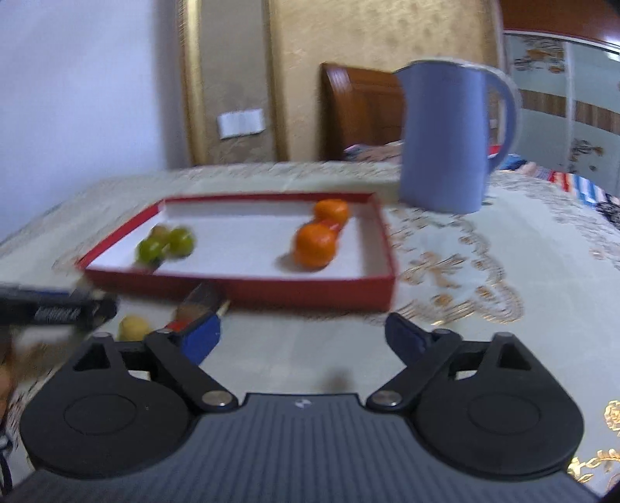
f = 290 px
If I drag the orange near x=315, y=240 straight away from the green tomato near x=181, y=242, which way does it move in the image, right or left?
right
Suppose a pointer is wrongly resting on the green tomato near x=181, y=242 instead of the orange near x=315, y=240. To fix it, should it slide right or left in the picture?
right
